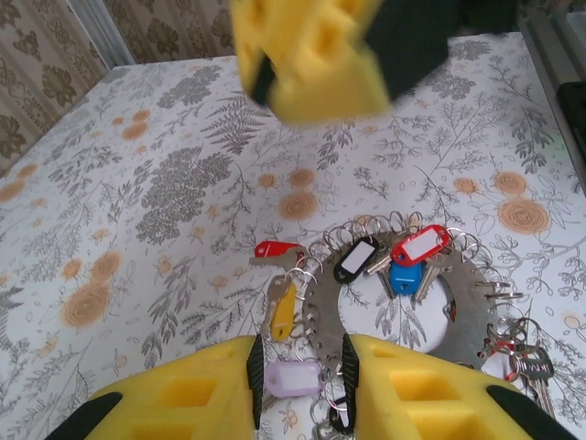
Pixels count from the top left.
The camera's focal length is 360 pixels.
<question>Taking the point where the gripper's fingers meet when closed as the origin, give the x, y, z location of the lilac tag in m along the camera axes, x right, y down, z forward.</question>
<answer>-0.004, 0.076, 0.159</answer>
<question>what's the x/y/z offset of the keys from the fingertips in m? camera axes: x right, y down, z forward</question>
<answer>0.098, -0.014, 0.195</answer>
